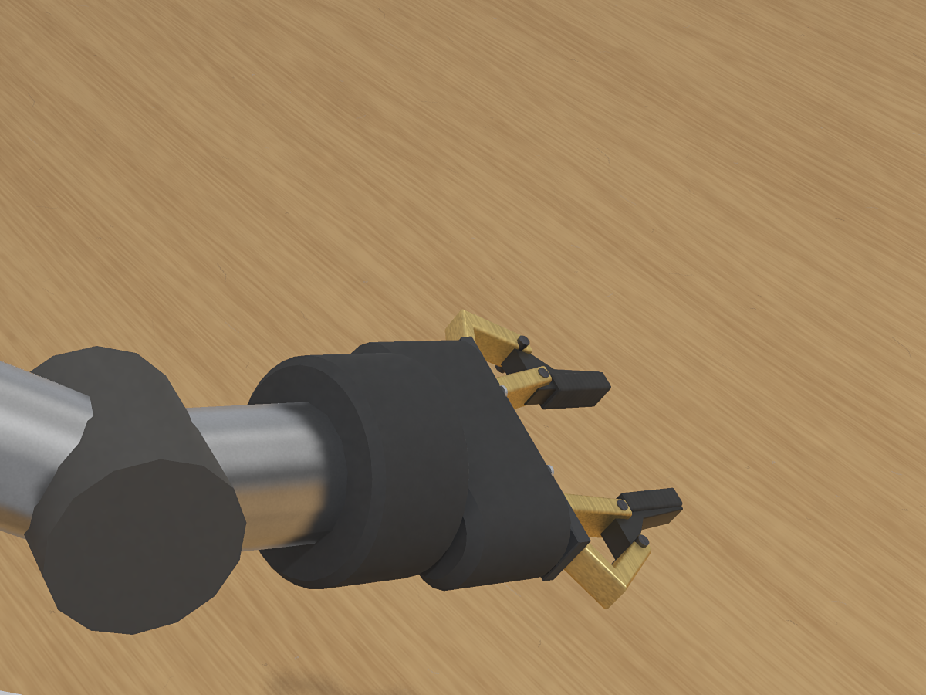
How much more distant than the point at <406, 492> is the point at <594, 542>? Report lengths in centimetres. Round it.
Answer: It's 61 cm deeper.
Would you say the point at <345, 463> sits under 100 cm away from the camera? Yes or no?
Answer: yes
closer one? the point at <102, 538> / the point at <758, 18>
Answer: The closer one is the point at <102, 538>.
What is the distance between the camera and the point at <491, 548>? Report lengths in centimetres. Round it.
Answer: It's about 67 cm away.
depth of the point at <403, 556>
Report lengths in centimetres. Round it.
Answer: It's about 65 cm away.
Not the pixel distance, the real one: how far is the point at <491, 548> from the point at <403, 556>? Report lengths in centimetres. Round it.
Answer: They're about 3 cm apart.
